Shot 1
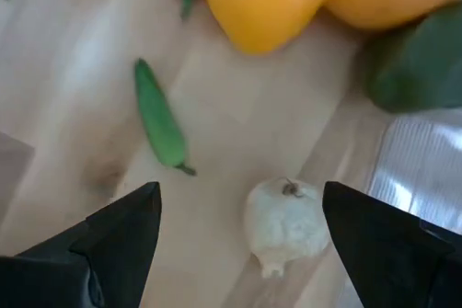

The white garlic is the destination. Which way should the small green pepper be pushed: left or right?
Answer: Right
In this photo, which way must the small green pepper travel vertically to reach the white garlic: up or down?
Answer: Down
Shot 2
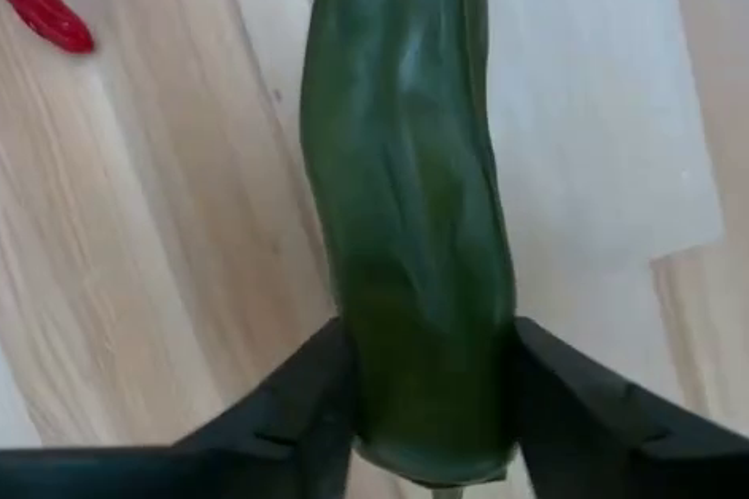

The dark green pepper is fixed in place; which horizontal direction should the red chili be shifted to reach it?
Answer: Right
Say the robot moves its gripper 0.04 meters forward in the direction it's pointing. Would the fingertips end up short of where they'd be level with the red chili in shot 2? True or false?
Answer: False
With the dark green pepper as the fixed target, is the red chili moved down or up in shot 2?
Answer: Down
